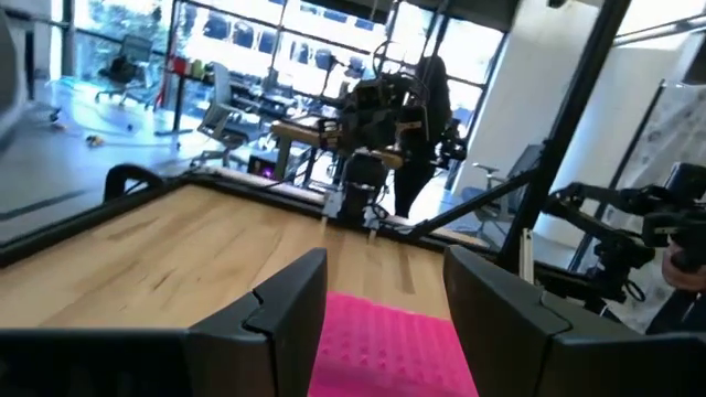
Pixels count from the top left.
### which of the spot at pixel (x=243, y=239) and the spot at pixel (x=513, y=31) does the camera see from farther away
spot at pixel (x=513, y=31)

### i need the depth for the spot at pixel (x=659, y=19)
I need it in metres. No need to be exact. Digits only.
3.0

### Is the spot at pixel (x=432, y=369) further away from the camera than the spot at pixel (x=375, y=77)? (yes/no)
No

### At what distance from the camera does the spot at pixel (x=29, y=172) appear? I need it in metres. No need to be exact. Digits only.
2.5

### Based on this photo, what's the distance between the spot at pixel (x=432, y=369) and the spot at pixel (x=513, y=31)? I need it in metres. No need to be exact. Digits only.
4.4

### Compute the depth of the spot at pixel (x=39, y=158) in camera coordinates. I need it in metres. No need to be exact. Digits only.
2.8

